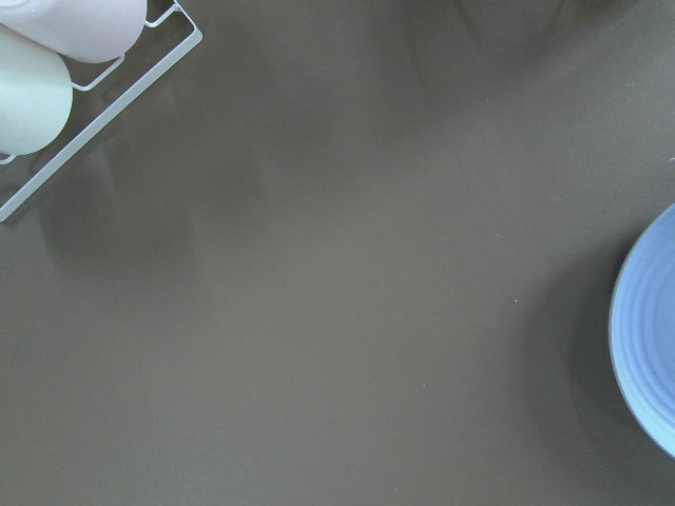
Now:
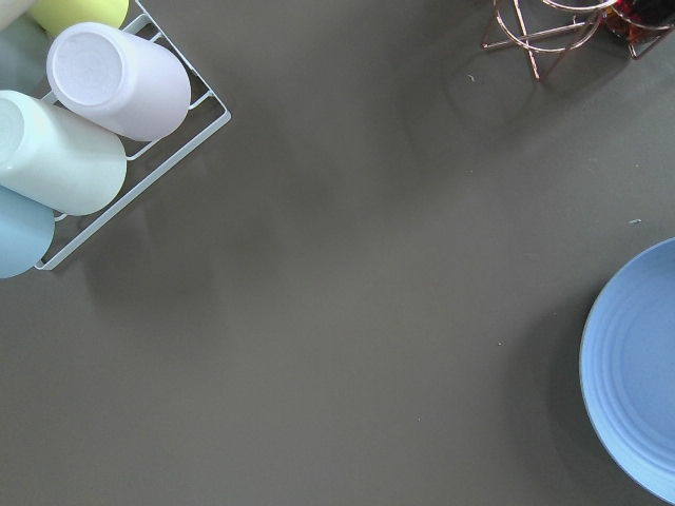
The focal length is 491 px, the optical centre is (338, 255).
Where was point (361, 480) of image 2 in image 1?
[359, 450]
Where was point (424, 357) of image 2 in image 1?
[430, 317]
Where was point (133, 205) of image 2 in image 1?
[92, 144]
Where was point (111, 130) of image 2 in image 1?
[48, 46]
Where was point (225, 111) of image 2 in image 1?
[194, 29]
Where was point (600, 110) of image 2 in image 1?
[641, 25]
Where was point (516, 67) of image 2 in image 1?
out of view
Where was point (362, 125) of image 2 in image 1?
[358, 46]
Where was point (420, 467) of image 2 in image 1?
[424, 436]
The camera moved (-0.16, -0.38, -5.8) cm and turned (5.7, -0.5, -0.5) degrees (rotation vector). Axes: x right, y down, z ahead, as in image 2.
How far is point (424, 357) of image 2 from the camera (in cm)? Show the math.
In image 1: (430, 317)
Lens distortion: small
Corrected for the turn = (430, 317) rotated by (-5.7, 0.5, 0.5) degrees = (435, 368)
Shift in x = 435 - 424 = 11 px
Pixels from centre = 435 - 338 = 97 px
Depth = (focal length × move right - pixels from centre × move ahead) / shift = (491 × (-0.16) - 97 × (-5.8)) / 11 = (-78.56 - (-562.6)) / 11 = 484.04 / 11 = 44.0 cm
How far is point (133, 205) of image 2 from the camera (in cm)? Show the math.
In image 1: (92, 144)
Lens distortion: small
Corrected for the turn = (92, 144) rotated by (-5.7, 0.5, 0.5) degrees = (102, 193)
Shift in x = 102 - 133 = -31 px
Pixels from centre = 102 - 338 = -236 px
Depth = (focal length × move right - pixels from centre × move ahead) / shift = (491 × (-0.16) - (-236) × (-5.8)) / (-31) = (-78.56 - 1368.8) / (-31) = -1447.36 / (-31) = 46.7 cm
